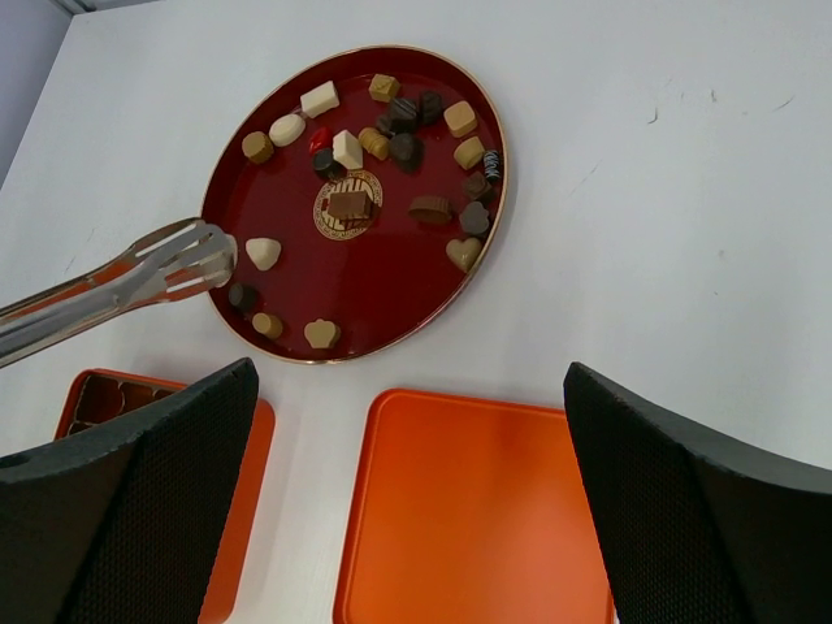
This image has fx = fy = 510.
After rotating the image 180 degrees, would the chocolate at (406, 148) be shown lower than the orange lid at (472, 532)?
yes
Plotting raw top-origin pixel (x, y) centers on a standard y-up chart, which point sits nearer the chart's top, the chocolate at (406, 148) or the orange lid at (472, 532)?
the orange lid
